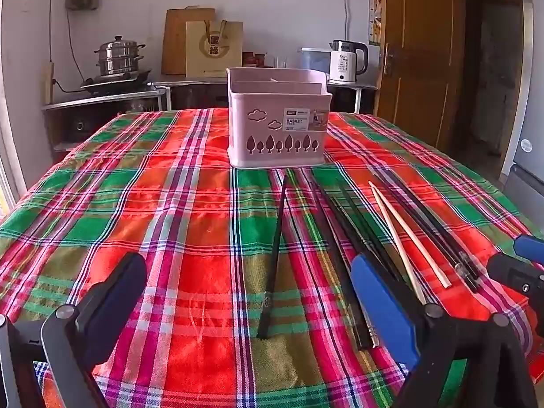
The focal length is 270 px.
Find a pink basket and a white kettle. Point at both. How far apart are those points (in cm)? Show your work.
Pink basket: at (279, 108), depth ≈ 36.4 cm
White kettle: at (342, 63), depth ≈ 126.2 cm
Gap in the image plane ≈ 66.6 cm
Depth gap = 126.2 - 36.4 = 89.8 cm
Straight-line distance = √(gap in the image plane² + depth gap²) = √(66.6² + 89.8²) = 111.8 cm
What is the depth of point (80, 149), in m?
0.449
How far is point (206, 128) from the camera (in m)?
0.569
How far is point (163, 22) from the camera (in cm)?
146.0
